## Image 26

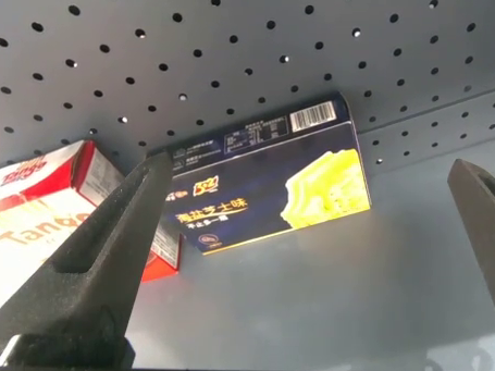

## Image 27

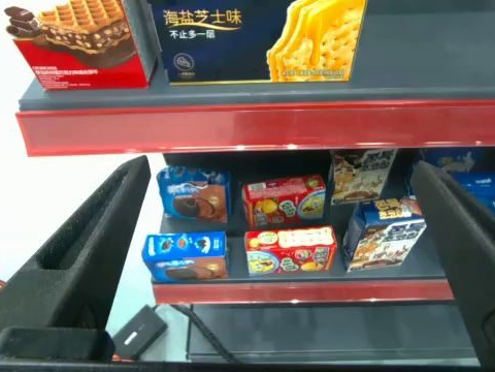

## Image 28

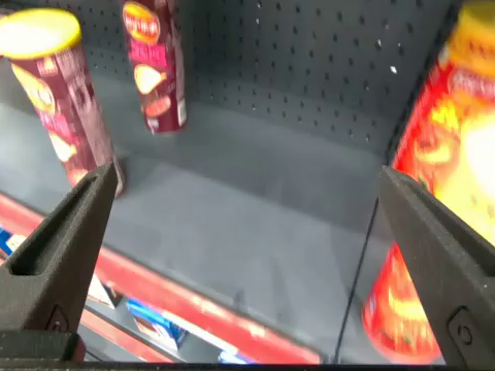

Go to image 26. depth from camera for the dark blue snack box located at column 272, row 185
around 0.277 m
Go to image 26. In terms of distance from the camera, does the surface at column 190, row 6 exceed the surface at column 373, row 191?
no
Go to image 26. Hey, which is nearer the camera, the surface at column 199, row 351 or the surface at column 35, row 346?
the surface at column 35, row 346
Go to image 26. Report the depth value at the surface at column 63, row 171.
around 0.254 m
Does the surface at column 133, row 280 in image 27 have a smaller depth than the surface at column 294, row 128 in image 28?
no
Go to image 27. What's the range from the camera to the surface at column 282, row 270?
around 0.604 m
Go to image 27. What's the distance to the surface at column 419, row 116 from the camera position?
around 0.290 m
